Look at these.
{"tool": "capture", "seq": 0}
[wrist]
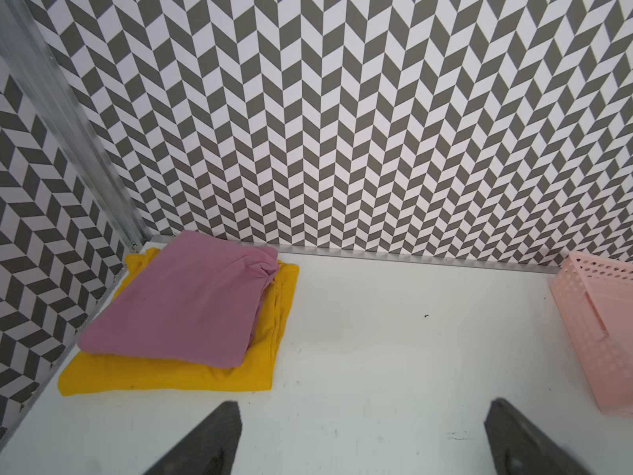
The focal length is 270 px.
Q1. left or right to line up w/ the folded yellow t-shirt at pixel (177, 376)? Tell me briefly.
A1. My answer: left.

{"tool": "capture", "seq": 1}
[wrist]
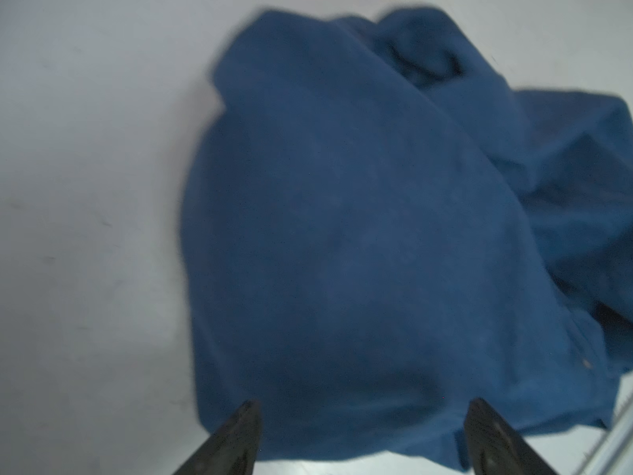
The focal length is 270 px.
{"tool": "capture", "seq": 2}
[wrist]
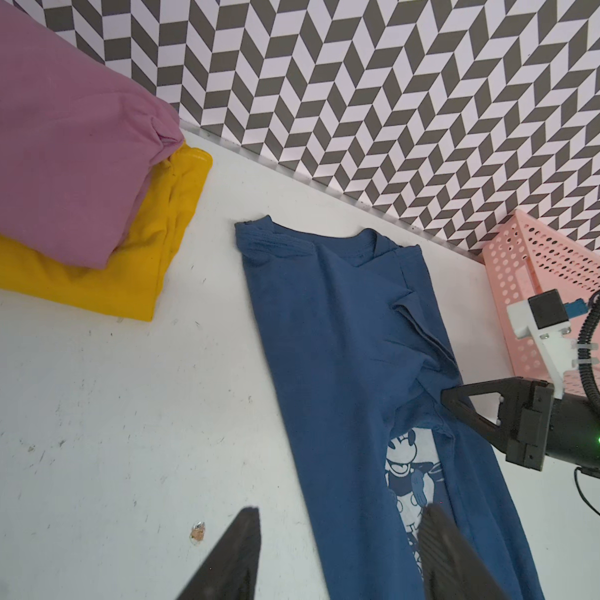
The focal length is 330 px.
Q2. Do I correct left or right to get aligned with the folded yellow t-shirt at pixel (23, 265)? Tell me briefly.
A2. Left, I think.

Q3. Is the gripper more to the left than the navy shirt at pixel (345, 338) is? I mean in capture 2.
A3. Yes

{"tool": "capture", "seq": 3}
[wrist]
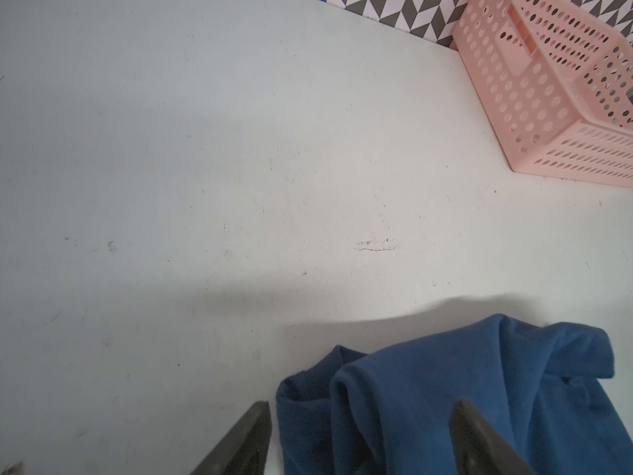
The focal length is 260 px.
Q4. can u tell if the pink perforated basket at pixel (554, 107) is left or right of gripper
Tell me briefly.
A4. From what I can see, right.

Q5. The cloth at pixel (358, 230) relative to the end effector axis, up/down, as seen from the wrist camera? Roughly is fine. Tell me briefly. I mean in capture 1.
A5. 0.04 m up relative to the gripper axis.

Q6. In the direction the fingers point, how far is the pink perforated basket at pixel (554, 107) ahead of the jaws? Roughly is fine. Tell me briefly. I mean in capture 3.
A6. Approx. 0.25 m.

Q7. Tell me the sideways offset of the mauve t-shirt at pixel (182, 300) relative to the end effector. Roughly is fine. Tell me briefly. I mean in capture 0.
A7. Looks like 0.22 m left.

